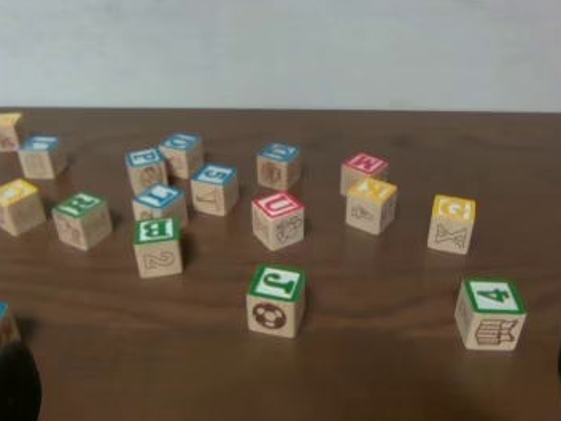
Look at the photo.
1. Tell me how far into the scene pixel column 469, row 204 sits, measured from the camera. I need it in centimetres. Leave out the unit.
38.9
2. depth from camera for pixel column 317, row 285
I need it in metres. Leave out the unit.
0.362
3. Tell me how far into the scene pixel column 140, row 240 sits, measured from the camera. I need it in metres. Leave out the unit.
0.356
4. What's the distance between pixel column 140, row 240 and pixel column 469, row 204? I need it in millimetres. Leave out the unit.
242
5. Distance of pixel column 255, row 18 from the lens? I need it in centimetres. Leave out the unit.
56.6
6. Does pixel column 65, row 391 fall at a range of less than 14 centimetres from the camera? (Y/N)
N
